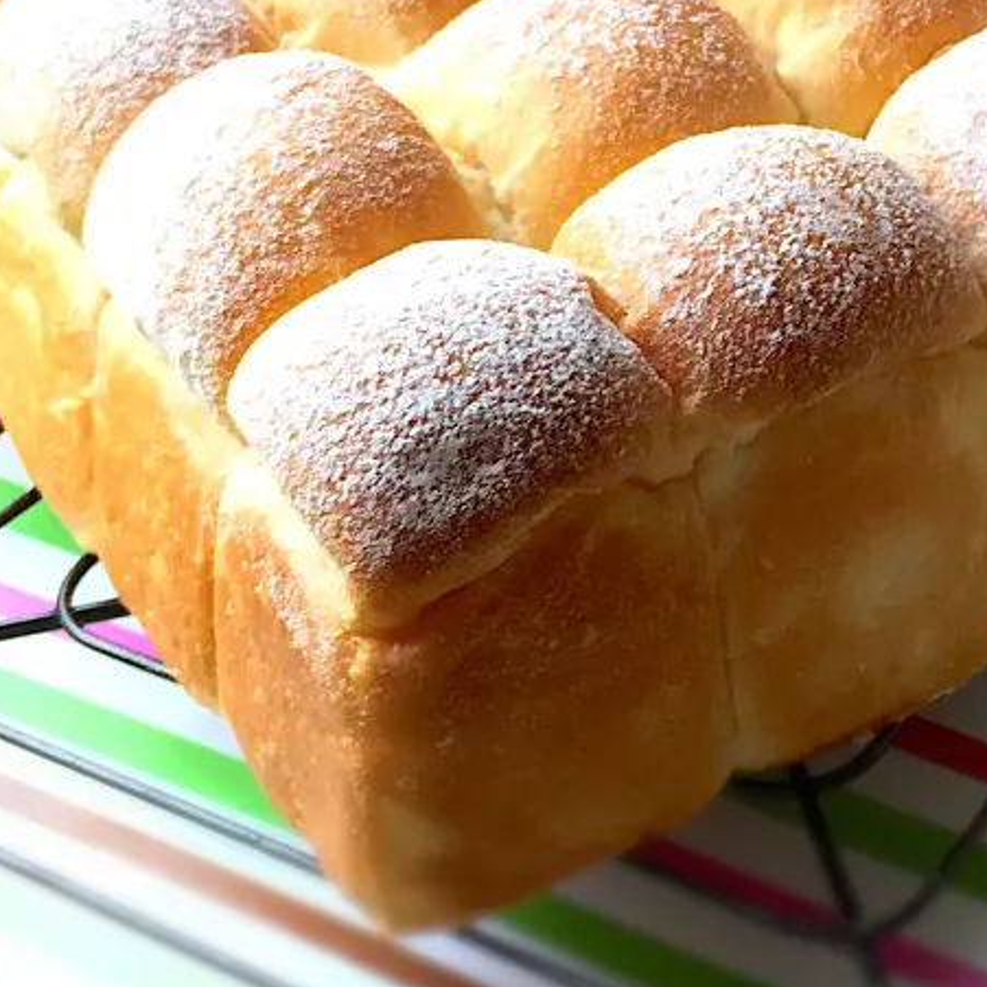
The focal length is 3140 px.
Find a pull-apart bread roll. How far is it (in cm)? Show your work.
Position in the image: (462, 583)
Edges: (423, 248), (502, 904)
Apparent size = sqrt((502 - 423)^2 + (904 - 248)^2) = 661 px
Real size ≈ 8.3 cm
Depth = focal length * real size / apparent size = 3140 * 8.3 / 661 = 39.4 cm
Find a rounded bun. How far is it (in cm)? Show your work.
Position in the image: (443, 408)
Edges: (268, 469), (631, 346)
Apparent size = sqrt((631 - 268)^2 + (469 - 346)^2) = 383 px
Real size ≈ 4.8 cm
Depth = focal length * real size / apparent size = 3140 * 4.8 / 383 = 39.4 cm
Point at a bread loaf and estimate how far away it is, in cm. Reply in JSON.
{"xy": [565, 303], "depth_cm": 40.2}
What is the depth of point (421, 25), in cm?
48.1
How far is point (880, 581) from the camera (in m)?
0.423
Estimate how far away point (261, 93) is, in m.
0.439
